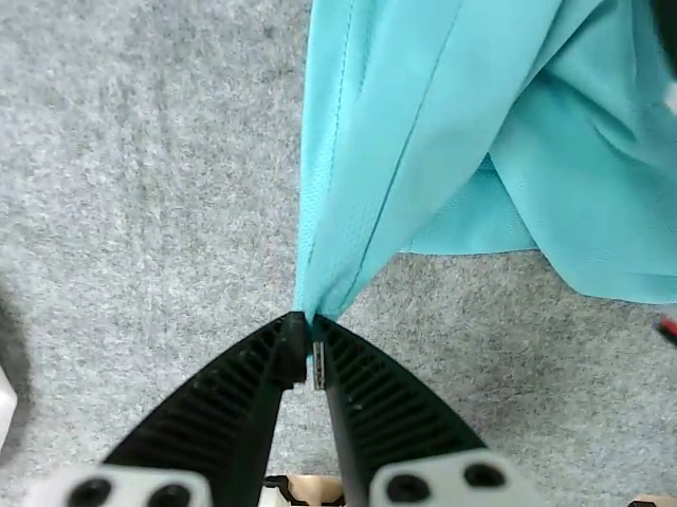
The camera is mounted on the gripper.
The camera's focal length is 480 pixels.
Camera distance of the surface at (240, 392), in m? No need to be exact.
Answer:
0.10 m
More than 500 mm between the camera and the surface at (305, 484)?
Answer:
no
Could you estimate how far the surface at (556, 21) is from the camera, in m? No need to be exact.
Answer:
0.16 m
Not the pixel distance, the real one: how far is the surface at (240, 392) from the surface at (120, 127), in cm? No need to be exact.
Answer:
13 cm
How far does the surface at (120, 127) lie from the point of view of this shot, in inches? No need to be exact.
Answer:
7 in
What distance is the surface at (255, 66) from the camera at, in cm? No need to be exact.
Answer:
18 cm
